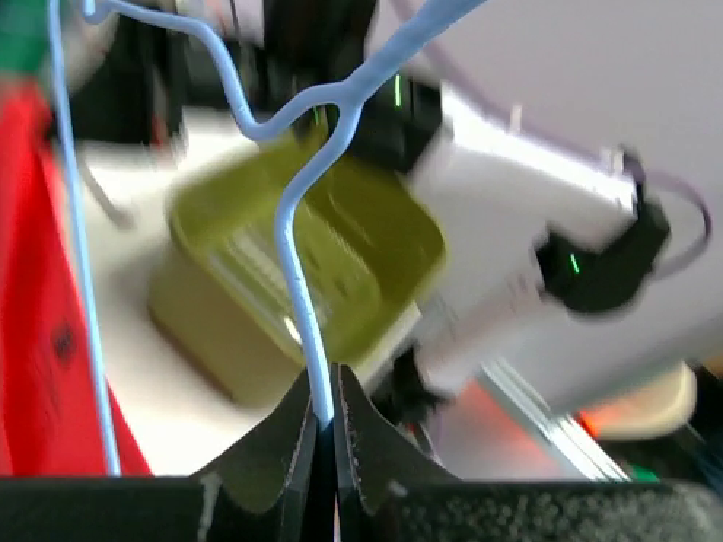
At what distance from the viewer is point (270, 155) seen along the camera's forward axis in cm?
74.2

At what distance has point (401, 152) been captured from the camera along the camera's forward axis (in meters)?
0.41

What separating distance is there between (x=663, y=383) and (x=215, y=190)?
1.26 m

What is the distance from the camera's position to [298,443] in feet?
0.29

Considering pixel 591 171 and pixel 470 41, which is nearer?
pixel 591 171

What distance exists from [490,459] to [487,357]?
329mm

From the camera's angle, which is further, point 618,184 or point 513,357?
point 513,357

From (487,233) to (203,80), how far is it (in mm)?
661

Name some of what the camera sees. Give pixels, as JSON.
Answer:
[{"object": "blue hanger", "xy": [301, 305]}]

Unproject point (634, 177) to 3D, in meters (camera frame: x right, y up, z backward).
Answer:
(0.229, 0.078, -0.494)

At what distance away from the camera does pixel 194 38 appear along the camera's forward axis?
0.35 metres

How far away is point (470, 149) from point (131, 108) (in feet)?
0.76

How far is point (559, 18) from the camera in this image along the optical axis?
2.496ft

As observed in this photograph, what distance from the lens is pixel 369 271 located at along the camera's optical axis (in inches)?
36.30

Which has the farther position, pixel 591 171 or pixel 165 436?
pixel 165 436

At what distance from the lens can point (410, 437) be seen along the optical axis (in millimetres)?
805

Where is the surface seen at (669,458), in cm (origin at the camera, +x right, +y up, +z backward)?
(100.4, -61.1, -186.6)

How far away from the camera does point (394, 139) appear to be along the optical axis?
15.71 inches
